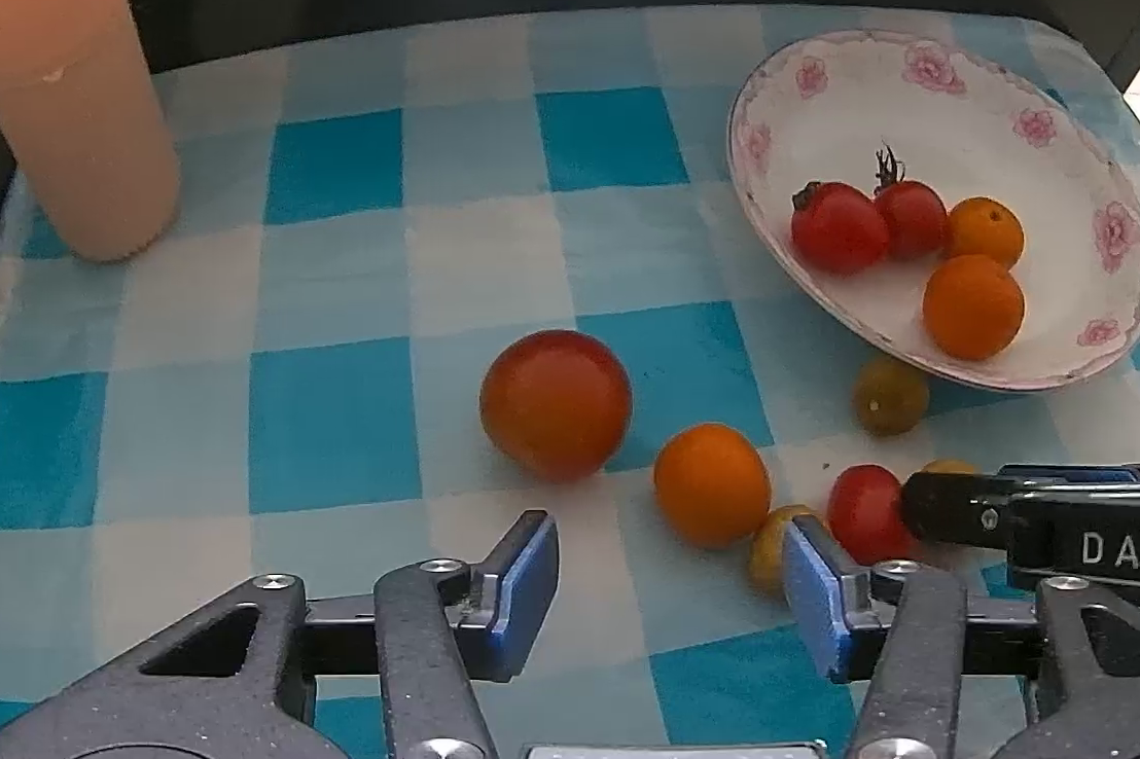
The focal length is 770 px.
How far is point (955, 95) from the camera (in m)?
0.331
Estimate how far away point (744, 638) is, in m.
0.214
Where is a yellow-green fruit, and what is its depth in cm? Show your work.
Pixel: (759, 548)
Opposite edges: (756, 590), (794, 504)
Size in pixels = sqrt((794 - 756)^2 + (590 - 504)^2) = 94 px
Physical size ≈ 2.7 cm
Distance from the camera = focal length * physical size / size in pixels = 770 * 2.7 / 94 = 22.1 cm
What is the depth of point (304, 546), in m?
0.204
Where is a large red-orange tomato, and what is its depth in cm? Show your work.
Pixel: (554, 404)
Opposite edges: (498, 356), (618, 448)
Size in pixels = sqrt((618 - 498)^2 + (448 - 356)^2) = 151 px
Physical size ≈ 4.3 cm
Distance from the camera = focal length * physical size / size in pixels = 770 * 4.3 / 151 = 21.9 cm
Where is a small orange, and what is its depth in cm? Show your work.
Pixel: (714, 493)
Opposite edges: (684, 431), (738, 538)
Size in pixels = sqrt((738 - 684)^2 + (538 - 431)^2) = 120 px
Physical size ≈ 3.5 cm
Distance from the camera = focal length * physical size / size in pixels = 770 * 3.5 / 120 = 22.5 cm
